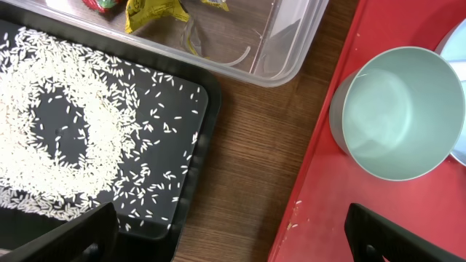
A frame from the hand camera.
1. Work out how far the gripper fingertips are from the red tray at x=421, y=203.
About 11.4 inches.
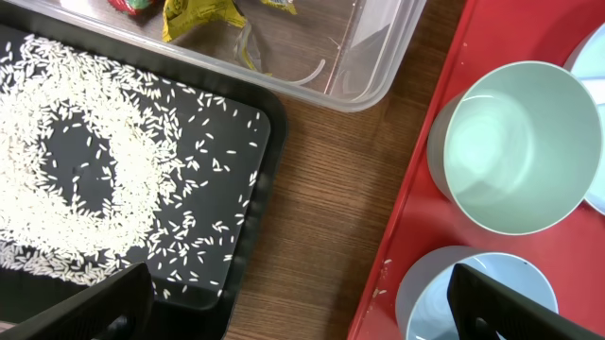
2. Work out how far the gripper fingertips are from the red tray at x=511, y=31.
About 10.6 inches.
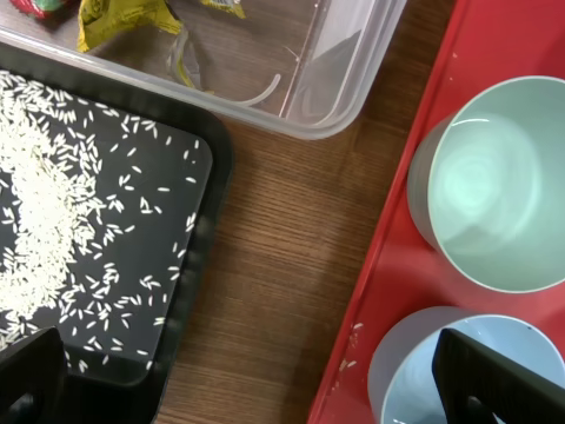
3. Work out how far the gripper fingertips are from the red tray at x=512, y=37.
About 10.6 inches.
